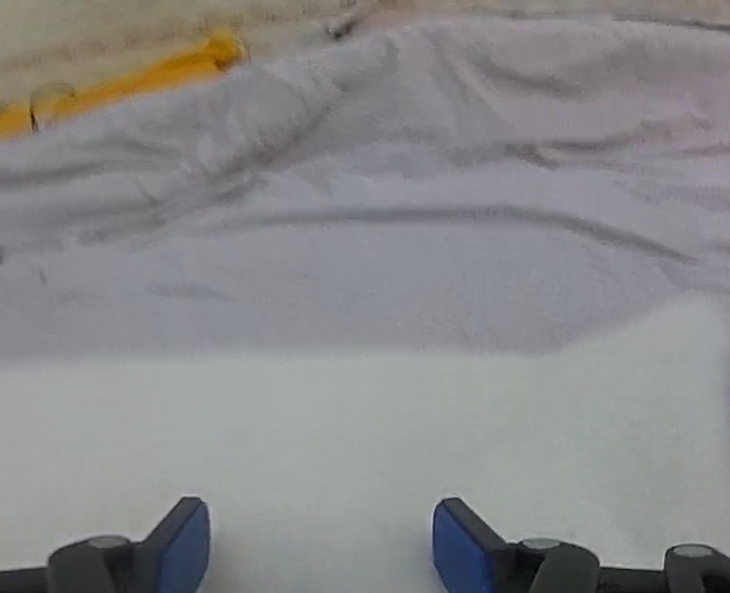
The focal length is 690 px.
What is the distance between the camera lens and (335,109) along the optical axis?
0.70 meters

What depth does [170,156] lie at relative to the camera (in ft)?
2.35

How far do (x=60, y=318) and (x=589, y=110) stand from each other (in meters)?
0.54

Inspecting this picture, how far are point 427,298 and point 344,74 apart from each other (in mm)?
343

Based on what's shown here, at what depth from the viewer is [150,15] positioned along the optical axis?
38.05 inches

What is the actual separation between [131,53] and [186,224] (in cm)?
51.0

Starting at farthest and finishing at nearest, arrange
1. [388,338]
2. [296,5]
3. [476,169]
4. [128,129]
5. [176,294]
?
[296,5]
[128,129]
[476,169]
[176,294]
[388,338]

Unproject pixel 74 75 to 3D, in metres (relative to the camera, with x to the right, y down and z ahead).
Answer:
(-0.461, -0.364, 1.007)

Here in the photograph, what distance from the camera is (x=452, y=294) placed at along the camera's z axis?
0.46m

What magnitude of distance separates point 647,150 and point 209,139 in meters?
0.45

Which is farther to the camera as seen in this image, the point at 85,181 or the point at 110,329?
the point at 85,181

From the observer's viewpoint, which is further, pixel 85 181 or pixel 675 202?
pixel 85 181

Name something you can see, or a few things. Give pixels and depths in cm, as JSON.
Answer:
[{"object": "bed", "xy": [401, 220], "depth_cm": 56.6}]

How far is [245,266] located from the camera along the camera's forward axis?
21.14 inches

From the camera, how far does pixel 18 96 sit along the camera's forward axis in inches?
40.31

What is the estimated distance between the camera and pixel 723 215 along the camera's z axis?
1.689 ft

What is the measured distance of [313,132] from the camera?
2.330 feet

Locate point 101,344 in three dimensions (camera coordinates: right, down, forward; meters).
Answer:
(-0.184, 0.032, 0.458)
